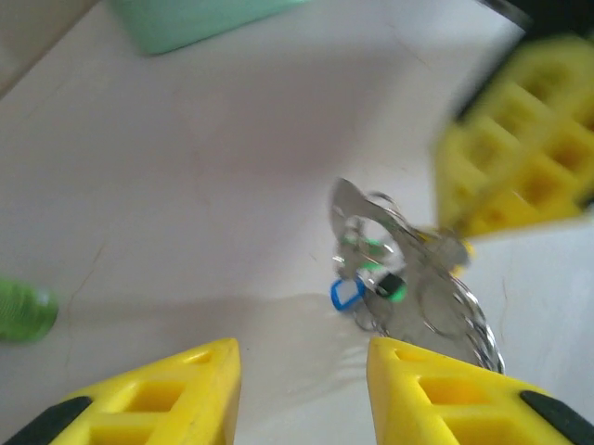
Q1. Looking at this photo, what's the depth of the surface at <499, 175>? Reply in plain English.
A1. The depth is 4.3 in.

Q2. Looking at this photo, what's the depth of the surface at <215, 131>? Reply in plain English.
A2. The depth is 15.4 in.

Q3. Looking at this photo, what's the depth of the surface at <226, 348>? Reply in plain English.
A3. The depth is 3.3 in.

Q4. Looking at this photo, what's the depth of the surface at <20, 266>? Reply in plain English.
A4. The depth is 14.2 in.

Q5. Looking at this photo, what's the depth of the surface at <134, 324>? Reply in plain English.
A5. The depth is 12.4 in.

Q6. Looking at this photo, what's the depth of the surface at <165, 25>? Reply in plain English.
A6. The depth is 16.6 in.

